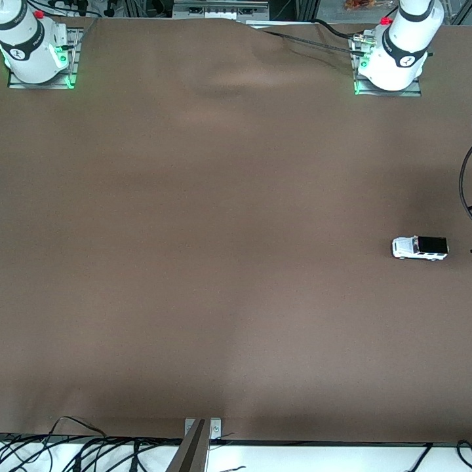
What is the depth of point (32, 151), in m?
1.186
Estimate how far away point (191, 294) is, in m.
1.055
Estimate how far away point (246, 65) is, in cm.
124.2
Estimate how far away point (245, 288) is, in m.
1.063
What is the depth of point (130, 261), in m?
1.084
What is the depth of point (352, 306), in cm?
104.6
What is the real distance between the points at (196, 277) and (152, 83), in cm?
59.4
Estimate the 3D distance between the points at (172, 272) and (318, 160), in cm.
50.3
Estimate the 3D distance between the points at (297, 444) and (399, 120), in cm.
90.2
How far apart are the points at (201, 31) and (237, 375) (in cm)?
100.2
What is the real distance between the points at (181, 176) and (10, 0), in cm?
58.7
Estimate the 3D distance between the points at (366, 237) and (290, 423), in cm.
49.1
